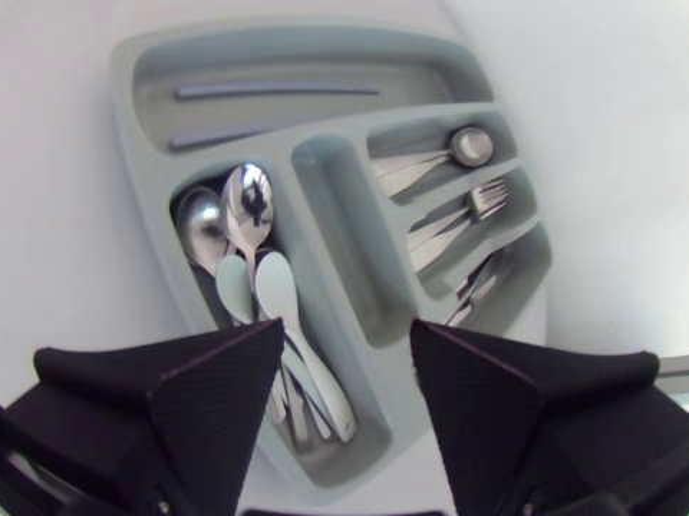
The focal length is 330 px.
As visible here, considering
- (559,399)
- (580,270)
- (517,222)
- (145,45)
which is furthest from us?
(580,270)

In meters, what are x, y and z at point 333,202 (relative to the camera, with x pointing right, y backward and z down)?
(-0.007, -0.201, -0.034)

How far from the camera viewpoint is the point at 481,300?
301 mm

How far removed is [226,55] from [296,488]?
0.26 meters

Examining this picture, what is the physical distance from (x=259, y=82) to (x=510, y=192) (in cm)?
28.4

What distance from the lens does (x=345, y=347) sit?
0.17 meters

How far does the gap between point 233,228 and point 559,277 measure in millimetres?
637

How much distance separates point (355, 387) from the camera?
17.8cm

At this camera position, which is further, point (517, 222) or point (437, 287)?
point (517, 222)

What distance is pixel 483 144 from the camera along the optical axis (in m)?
0.32

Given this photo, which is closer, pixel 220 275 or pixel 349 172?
pixel 220 275

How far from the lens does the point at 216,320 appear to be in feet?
0.49

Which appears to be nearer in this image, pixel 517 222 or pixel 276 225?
pixel 276 225

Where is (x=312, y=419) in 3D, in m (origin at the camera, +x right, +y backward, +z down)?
(-0.020, -0.182, 0.099)

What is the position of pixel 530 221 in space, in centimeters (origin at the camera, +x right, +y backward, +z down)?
(19.3, -30.0, -3.6)

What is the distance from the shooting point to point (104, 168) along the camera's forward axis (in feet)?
0.45

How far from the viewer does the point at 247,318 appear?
160 millimetres

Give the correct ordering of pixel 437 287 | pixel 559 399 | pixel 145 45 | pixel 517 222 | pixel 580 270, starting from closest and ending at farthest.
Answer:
pixel 559 399, pixel 145 45, pixel 437 287, pixel 517 222, pixel 580 270

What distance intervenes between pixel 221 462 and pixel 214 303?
9.0cm

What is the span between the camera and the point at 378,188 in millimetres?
186

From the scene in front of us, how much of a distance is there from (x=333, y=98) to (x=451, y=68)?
0.18 m

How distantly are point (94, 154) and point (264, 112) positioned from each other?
115mm

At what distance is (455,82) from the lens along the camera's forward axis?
0.33m
